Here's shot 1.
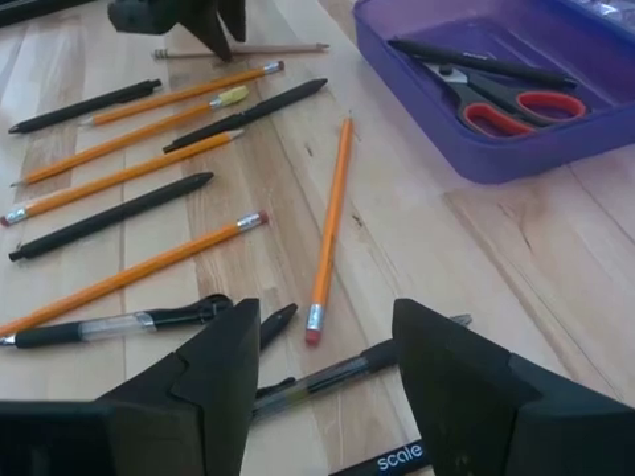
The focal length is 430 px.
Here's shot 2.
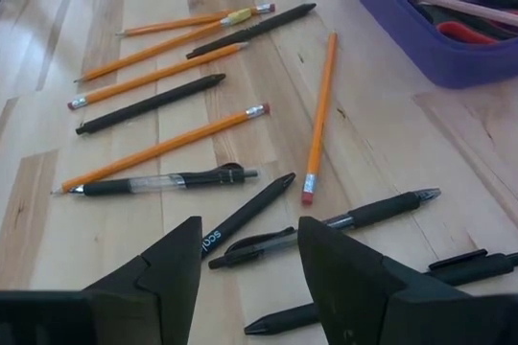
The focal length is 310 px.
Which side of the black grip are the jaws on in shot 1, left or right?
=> right
